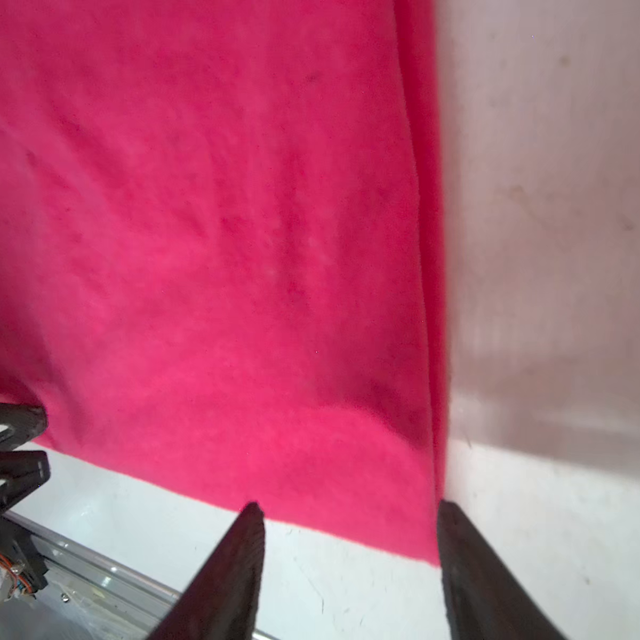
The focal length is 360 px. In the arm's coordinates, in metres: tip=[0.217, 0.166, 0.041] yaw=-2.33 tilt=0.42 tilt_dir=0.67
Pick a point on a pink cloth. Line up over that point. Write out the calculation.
Pink cloth: at (154, 183)
Spot straight below the gripper: (382, 448)
Error right in the picture ≈ -0.067 m
Error up in the picture ≈ 0.076 m
Picture right, in the arm's axes = (cos(yaw), sin(yaw)) = (cos(-2.33), sin(-2.33)) = (-0.688, -0.725)
Picture up, in the arm's axes = (-sin(yaw), cos(yaw)) = (0.725, -0.688)
Move = error right × picture right + error up × picture up = -0.067 × (-0.688, -0.725) + 0.076 × (0.725, -0.688) = (0.101, -0.004) m
New position = tip + move = (0.217, 0.166) + (0.101, -0.004) = (0.318, 0.162) m
Length of the move = √(0.101² + (-0.004)²) = 0.101 m
Already lined up (within 0.02 m)? 0.101 ≥ 0.02, so no
